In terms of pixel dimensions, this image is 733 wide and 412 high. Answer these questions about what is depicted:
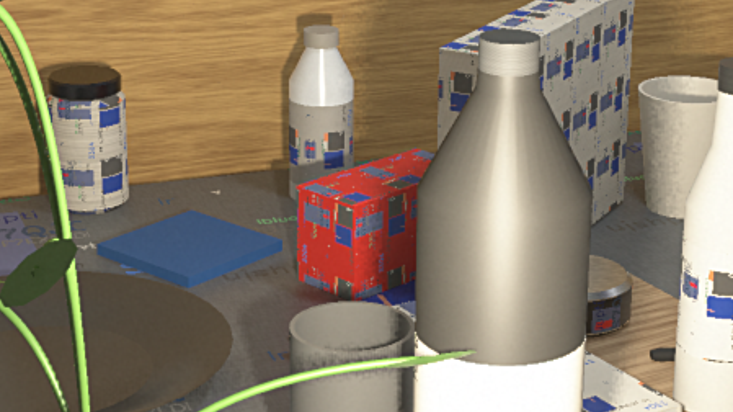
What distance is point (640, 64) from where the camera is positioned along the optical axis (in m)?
1.769

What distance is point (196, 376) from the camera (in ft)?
3.904

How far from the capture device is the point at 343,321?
110.3 cm

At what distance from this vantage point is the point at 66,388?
120.8 cm

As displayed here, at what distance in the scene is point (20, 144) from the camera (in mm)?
1582

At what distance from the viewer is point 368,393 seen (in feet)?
3.422

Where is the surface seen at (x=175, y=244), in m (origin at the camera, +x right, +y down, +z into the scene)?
(-0.152, 0.031, 1.441)

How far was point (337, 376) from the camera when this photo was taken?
40.91 inches

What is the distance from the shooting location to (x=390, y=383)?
1048mm

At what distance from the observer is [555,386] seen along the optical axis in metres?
0.903
